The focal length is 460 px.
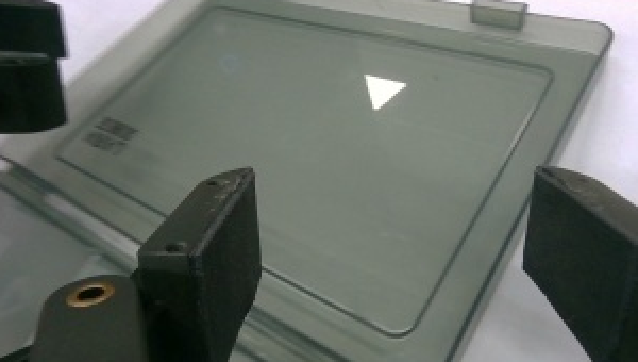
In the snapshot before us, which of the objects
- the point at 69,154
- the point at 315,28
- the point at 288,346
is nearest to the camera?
the point at 288,346

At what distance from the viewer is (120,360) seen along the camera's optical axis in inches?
2.28

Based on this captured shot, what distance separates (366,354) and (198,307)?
7.9 cm

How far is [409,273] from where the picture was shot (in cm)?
14.3

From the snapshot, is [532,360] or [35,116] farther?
[35,116]

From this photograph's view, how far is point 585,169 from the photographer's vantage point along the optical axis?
0.138 metres

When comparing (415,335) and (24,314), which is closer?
(415,335)

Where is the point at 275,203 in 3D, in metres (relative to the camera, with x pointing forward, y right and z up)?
(0.178, -0.016, -0.009)

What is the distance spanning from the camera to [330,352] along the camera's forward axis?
14.0 centimetres

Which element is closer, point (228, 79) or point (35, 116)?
point (35, 116)

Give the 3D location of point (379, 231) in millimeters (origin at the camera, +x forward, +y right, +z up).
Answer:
(155, 21, -17)

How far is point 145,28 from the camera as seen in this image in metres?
0.275

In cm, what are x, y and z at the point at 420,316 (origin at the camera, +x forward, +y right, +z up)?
(13.5, 3.1, -4.1)

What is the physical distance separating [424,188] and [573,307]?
79 mm

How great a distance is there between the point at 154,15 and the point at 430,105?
0.182 meters

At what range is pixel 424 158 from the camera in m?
0.163

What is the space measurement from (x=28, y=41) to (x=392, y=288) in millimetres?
190

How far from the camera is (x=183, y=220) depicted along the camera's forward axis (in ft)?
0.271

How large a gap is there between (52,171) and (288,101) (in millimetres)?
128

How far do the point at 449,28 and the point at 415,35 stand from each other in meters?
0.014

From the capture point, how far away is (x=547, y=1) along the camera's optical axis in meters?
0.178

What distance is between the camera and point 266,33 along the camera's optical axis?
23.1 cm

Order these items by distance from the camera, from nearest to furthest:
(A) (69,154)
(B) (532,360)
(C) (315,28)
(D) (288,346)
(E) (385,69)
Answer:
(B) (532,360), (D) (288,346), (E) (385,69), (C) (315,28), (A) (69,154)
